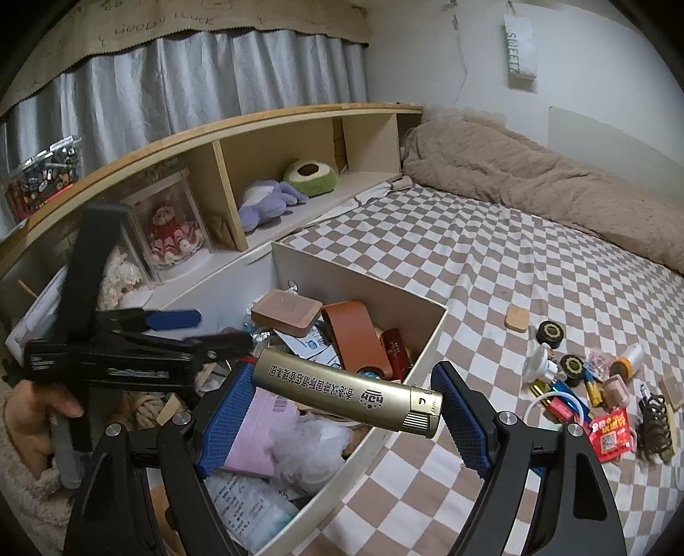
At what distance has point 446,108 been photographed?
83.8 cm

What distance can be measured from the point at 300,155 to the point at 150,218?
57.8 cm

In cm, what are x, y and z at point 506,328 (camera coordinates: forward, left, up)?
(36.5, -26.0, -5.4)

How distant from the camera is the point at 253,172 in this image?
730 millimetres

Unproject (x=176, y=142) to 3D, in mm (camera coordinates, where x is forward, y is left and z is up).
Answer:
(331, 288, 262)

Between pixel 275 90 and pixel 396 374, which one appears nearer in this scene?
pixel 396 374

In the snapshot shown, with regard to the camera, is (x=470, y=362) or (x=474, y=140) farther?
(x=474, y=140)

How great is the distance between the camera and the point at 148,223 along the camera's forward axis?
460 mm

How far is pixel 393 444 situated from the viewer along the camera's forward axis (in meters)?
0.247

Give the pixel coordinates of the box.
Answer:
(427, 337)

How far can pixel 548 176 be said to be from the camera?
628mm

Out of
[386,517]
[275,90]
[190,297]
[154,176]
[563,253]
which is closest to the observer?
[386,517]

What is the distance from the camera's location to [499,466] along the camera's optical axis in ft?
0.157

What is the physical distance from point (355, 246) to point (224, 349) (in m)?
0.446

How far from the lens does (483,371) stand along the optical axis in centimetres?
31.0

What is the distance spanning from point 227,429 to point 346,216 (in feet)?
2.156

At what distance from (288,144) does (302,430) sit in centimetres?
87.9

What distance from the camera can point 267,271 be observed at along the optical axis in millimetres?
381
